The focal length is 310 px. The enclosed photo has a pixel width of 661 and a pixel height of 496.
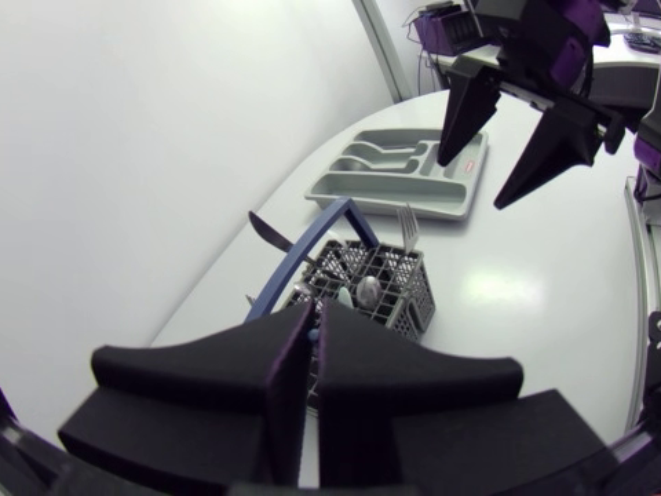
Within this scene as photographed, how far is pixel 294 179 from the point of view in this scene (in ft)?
2.952

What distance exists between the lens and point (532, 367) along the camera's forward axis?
30.9 centimetres

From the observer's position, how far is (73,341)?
501mm

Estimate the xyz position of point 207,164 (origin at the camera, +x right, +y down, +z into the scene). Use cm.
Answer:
(-31.5, -20.9, 73.2)

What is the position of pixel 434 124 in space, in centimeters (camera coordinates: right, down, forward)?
(29.4, -34.2, 79.3)

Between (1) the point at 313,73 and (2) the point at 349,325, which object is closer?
(2) the point at 349,325

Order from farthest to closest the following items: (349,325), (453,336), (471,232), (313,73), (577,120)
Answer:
1. (313,73)
2. (471,232)
3. (453,336)
4. (577,120)
5. (349,325)

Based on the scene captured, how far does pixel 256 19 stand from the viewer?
747 mm

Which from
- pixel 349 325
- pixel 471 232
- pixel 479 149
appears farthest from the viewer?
pixel 479 149

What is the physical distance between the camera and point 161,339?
641 mm

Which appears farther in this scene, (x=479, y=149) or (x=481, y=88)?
(x=479, y=149)

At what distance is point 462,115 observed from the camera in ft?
0.699

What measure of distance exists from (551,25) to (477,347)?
0.367 meters

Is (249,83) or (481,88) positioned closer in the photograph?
(481,88)

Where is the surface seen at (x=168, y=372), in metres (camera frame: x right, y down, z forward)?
(-0.023, 0.018, 0.038)

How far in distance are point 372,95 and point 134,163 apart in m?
1.034

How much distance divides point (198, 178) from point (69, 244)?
1.193 ft

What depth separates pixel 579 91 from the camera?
15.2 cm

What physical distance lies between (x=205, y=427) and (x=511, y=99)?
989 mm

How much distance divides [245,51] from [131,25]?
35.5cm

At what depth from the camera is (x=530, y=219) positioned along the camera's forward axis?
45.2 cm

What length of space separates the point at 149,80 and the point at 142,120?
101 mm

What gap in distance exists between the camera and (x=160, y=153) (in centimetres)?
62.8
